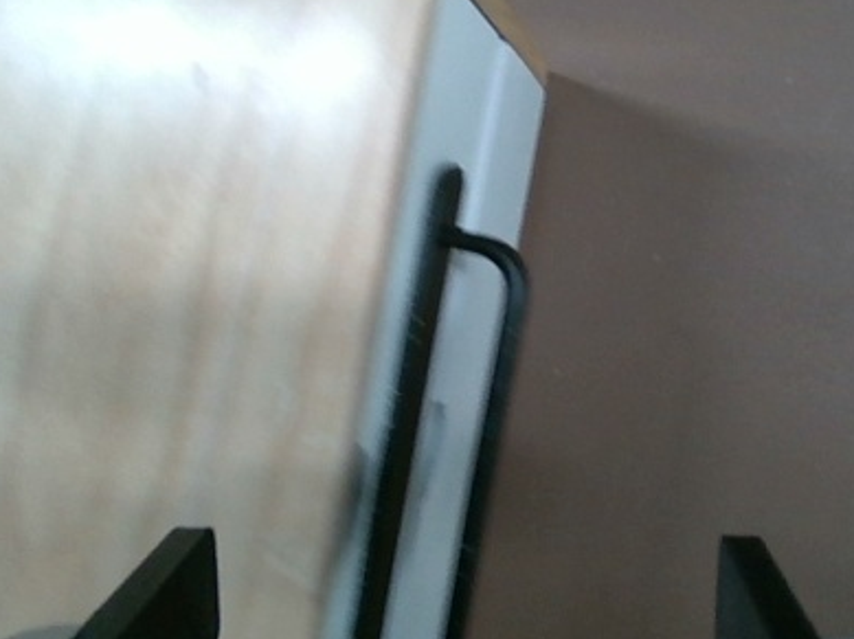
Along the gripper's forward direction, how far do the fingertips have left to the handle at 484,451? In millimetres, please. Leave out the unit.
111
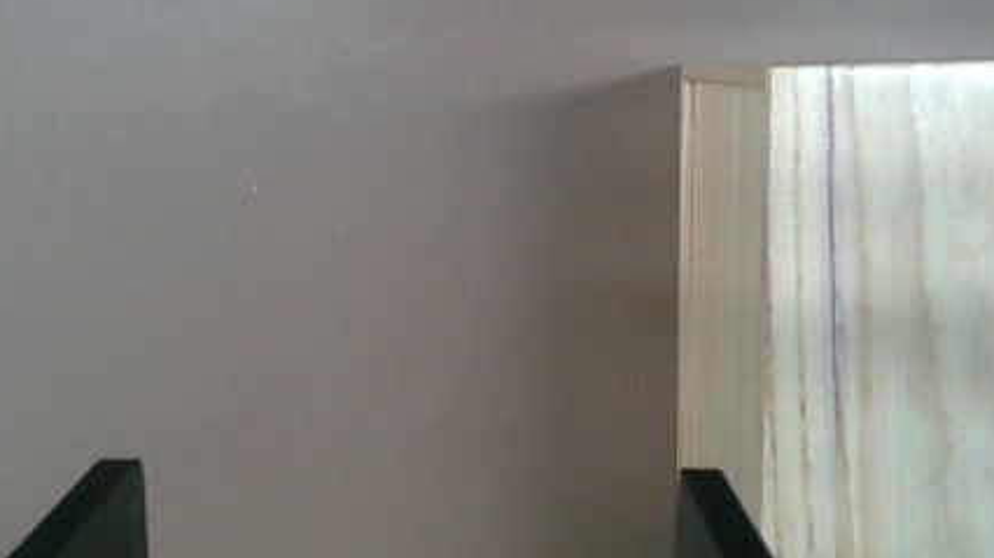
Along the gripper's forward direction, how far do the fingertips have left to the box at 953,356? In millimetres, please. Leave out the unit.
281
